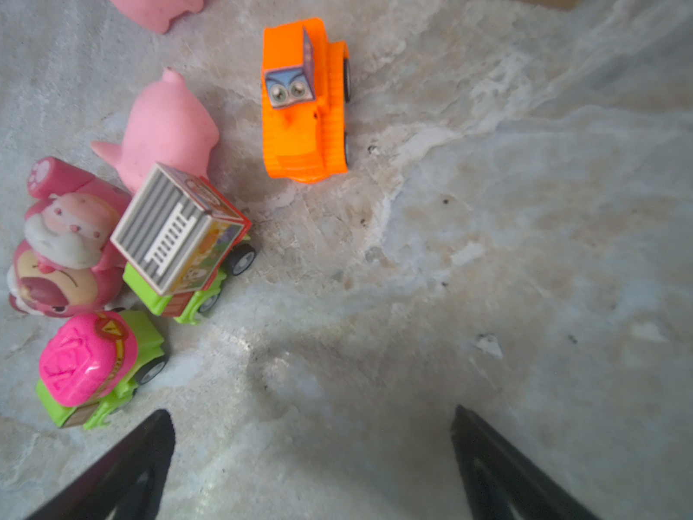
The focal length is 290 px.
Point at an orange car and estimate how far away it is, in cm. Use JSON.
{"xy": [305, 74], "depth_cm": 8.1}
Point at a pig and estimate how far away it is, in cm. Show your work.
Position in the image: (172, 134)
Endpoints: (122, 181), (204, 108)
Size in pixels = √((204 - 122)² + (181 - 108)²) = 110 px
Real size ≈ 3.9 cm
Distance from the camera = focal length × real size / size in pixels = 290 × 3.9 / 110 = 10.3 cm
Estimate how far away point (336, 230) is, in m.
0.11
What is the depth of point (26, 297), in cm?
10.6
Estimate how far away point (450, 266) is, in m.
0.10
